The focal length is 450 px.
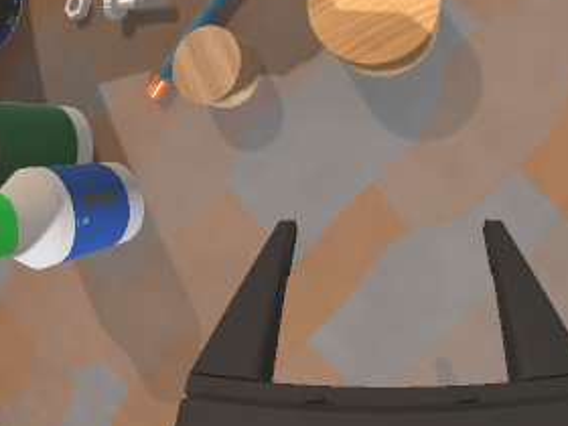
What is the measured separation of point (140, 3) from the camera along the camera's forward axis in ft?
0.808

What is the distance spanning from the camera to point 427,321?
23.2cm

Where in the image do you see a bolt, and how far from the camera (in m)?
(120, 3), 0.249 m

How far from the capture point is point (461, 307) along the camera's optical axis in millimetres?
225

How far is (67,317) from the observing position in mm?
316

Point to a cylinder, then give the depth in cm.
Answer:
(376,7), 18.1 cm

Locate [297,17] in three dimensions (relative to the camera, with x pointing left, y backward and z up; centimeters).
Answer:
(-0.4, -22.9, 10.5)

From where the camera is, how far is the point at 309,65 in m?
0.231

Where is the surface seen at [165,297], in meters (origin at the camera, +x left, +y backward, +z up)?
(0.077, -0.282, -0.054)

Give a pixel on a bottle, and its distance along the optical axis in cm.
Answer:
(55, 214), 20.6 cm

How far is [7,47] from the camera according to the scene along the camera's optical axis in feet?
1.004

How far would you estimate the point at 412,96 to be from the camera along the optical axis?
0.216 metres

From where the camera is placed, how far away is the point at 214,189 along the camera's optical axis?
259 mm
